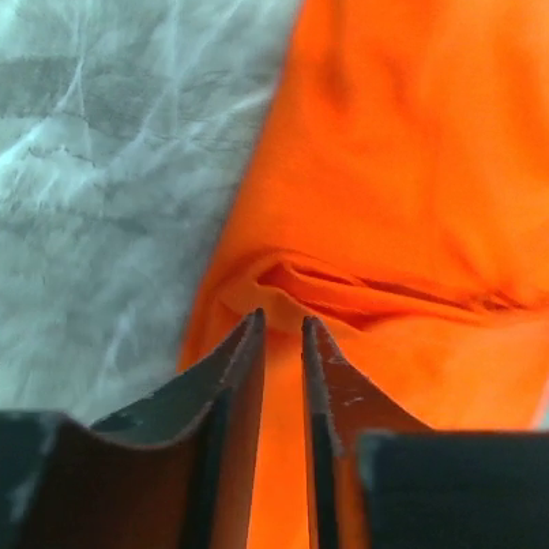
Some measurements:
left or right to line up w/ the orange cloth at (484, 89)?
Right.
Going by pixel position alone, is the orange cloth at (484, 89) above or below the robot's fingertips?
Above.
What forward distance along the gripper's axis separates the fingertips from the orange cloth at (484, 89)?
Around 3.6 in.
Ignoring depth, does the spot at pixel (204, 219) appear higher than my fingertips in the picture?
Yes.
